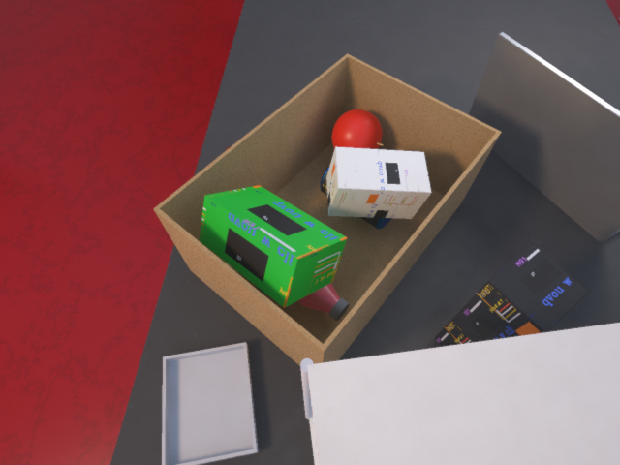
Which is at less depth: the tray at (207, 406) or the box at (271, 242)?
the box

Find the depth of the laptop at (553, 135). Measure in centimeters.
60.9 cm

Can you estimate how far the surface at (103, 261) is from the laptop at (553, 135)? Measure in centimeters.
133.7 cm

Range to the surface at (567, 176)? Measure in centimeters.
62.7 cm

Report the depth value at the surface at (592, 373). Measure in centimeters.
25.8 cm

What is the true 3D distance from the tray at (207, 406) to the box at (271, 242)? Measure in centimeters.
25.2 cm

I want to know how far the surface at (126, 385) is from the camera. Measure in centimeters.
115.5 cm

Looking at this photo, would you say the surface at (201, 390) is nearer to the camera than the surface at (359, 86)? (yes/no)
yes

